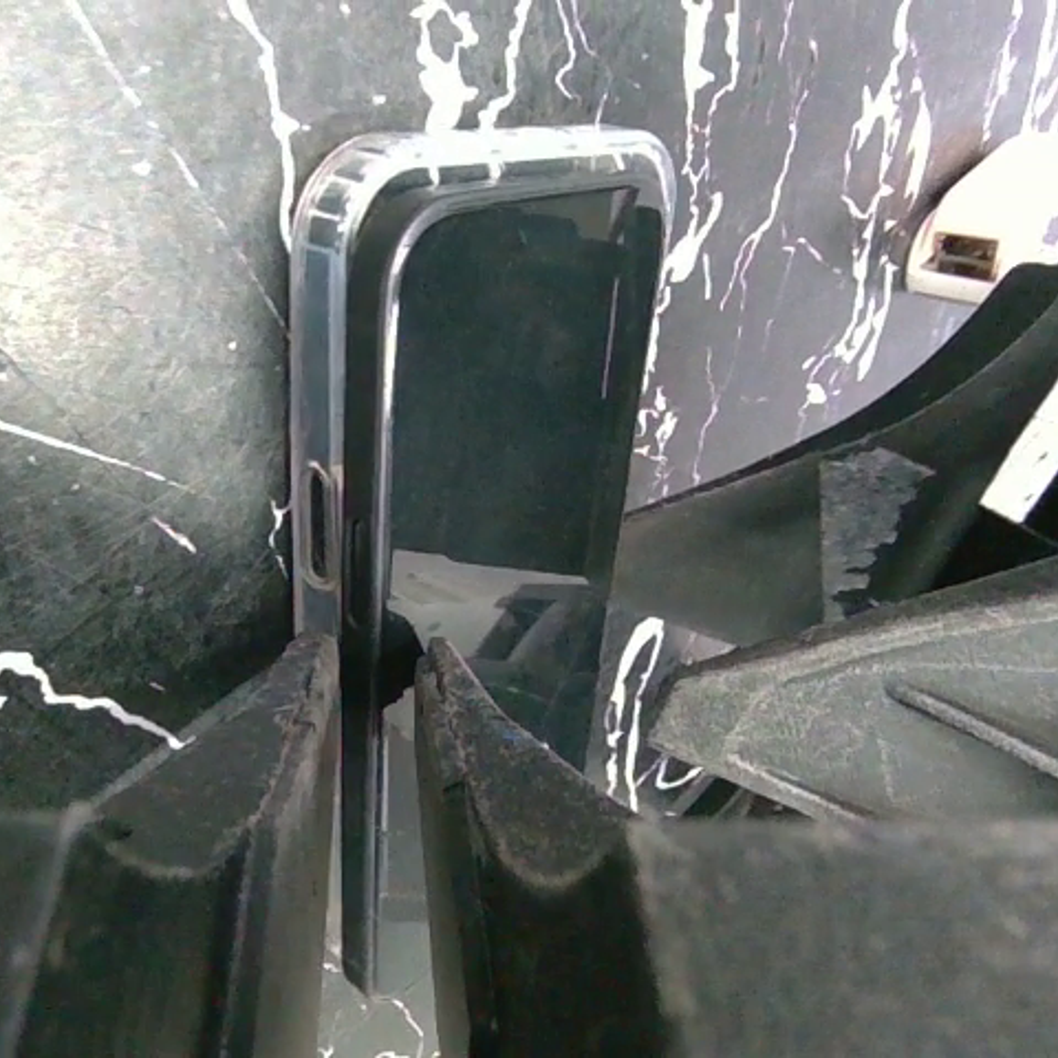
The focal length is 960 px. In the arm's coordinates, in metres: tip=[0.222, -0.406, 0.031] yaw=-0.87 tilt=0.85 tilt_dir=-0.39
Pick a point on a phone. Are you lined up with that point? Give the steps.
Phone: pixel (505, 247)
Spot straight below the gripper: (373, 651)
Error right in the image ≈ 0.025 m
Error up in the image ≈ 0.059 m
Image right, in the arm's axes = (cos(yaw), sin(yaw)) = (cos(-0.87), sin(-0.87)) = (0.645, -0.764)
Image up, in the arm's axes = (-sin(yaw), cos(yaw)) = (0.764, 0.645)
Move = error right · image right + error up · image up = 0.025 · (0.645, -0.764) + 0.059 · (0.764, 0.645) = (0.061, 0.019) m
Target = tip + move = (0.222, -0.406) + (0.061, 0.019) = (0.283, -0.387) m
Length of the move = √(0.061² + 0.019²) = 0.064 m
Lined up (within 0.02 m)? 0.064 ≥ 0.02, so no
